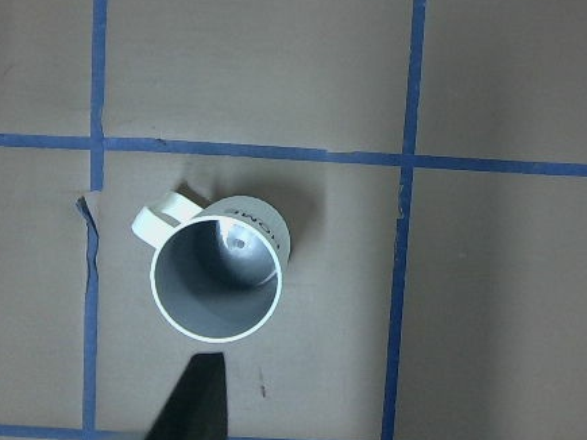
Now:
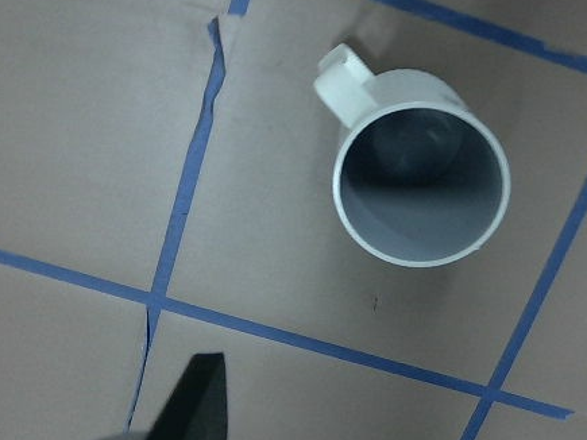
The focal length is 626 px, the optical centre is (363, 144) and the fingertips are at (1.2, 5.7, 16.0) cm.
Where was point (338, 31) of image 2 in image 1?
[172, 183]
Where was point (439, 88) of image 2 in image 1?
[234, 205]
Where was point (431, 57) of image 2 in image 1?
[246, 183]
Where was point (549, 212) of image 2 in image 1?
[377, 277]
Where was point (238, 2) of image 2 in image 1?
[95, 181]
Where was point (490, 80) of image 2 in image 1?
[295, 188]
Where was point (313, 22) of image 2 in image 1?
[153, 181]
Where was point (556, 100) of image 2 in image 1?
[350, 189]
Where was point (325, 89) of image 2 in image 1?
[137, 227]
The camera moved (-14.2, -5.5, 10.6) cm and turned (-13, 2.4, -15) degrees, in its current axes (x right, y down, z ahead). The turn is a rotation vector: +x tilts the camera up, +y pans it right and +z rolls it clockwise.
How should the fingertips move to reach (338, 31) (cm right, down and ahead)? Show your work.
In image 1: (172, 183)
Lens distortion: small
With the camera's turn undone = (172, 183) rotated by (13, -2.4, 15) degrees = (154, -15)
Shift in x = 154 − 338 = -184 px
Pixels from centre = 154 − 363 = -209 px
Depth = (focal length × move right − pixels from centre × move ahead) ÷ shift = (626 × (-14.2) − (-209) × 10.6) ÷ (-184) = (-8889.2 − (-2215.4)) ÷ (-184) = -6673.8 ÷ (-184) = 36.3 cm
Right of the camera = (x − centre x) × depth ÷ focal length = (338 − 363) × 36.3 ÷ 626 = -1.4 cm
Down from the camera = (y − centre y) × depth ÷ focal length = (31 − 144) × 36.3 ÷ 626 = -6.6 cm
Offset = (right, down, depth) − fingertips = (-1.4, -6.6, 36.3) − (1.2, 5.7, 16.0) = (-2.6, -12.3, 20.3) cm
Between the fingers? no
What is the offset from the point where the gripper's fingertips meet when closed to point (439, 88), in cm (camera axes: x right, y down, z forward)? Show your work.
In image 1: (234, 205)
Lens distortion: small
With the camera's turn undone = (234, 205) rotated by (13, -2.4, 15) degrees = (212, 24)
Shift in x = 212 − 439 = -227 px
Pixels from centre = 212 − 363 = -151 px
Depth = (focal length × move right − pixels from centre × move ahead) ÷ shift = (626 × (-14.2) − (-151) × 10.6) ÷ (-227) = (-8889.2 − (-1600.6)) ÷ (-227) = -7288.6 ÷ (-227) = 32.1 cm
Right of the camera = (x − centre x) × depth ÷ focal length = (439 − 363) × 32.1 ÷ 626 = 3.9 cm
Down from the camera = (y − centre y) × depth ÷ focal length = (88 − 144) × 32.1 ÷ 626 = -2.9 cm
Offset = (right, down, depth) − fingertips = (3.9, -2.9, 32.1) − (1.2, 5.7, 16.0) = (2.7, -8.6, 16.1) cm
Between the fingers? no
